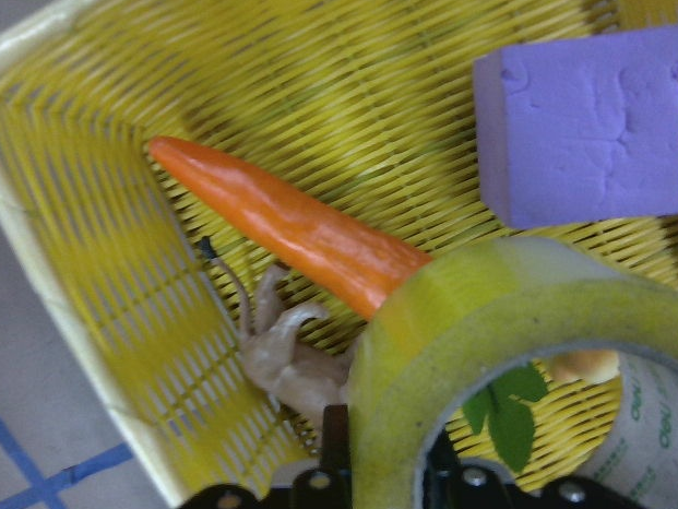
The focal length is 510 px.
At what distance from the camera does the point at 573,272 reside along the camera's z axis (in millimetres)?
119

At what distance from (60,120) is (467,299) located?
17.8 centimetres

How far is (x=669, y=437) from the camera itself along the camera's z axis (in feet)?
0.483

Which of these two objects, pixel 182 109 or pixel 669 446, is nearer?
pixel 669 446

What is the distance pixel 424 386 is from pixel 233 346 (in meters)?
0.147

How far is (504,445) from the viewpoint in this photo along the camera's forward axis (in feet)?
0.760

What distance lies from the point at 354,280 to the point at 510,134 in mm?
83

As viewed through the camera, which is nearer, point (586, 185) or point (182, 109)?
point (586, 185)

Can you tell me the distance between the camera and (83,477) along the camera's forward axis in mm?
281

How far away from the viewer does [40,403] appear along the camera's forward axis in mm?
272

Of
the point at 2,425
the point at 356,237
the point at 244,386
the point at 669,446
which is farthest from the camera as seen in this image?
the point at 2,425

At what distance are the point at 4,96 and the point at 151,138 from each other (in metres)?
0.058

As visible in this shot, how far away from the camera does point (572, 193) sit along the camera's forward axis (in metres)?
0.176

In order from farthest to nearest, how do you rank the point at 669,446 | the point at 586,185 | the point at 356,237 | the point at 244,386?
1. the point at 244,386
2. the point at 356,237
3. the point at 586,185
4. the point at 669,446

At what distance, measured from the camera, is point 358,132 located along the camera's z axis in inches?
8.94

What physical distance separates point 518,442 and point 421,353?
145 millimetres

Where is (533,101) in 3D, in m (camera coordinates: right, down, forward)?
(0.065, -0.051, 0.169)

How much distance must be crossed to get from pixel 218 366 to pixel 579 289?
0.170m

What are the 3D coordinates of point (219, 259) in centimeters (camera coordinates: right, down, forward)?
(-5.7, 0.2, 24.4)

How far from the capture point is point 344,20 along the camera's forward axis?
0.717 ft

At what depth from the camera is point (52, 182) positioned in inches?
7.79

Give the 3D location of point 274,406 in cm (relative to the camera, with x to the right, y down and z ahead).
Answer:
(-3.2, 7.7, 25.6)

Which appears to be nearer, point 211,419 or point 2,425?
point 211,419
